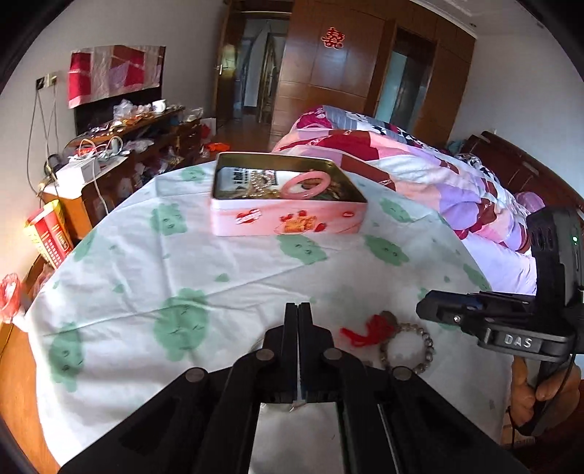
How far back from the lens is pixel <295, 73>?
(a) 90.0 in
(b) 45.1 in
(a) 90.0 in
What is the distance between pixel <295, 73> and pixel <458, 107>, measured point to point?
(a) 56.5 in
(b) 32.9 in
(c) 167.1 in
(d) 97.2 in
(d) 97.2 in
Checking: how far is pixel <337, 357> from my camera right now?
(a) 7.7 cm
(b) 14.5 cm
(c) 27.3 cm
(a) 7.7 cm
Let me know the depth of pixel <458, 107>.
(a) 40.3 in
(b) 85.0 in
(b) 85.0 in
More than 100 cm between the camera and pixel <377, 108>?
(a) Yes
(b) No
(a) Yes
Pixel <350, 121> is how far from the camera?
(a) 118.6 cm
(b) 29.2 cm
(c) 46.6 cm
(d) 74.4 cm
(a) 118.6 cm
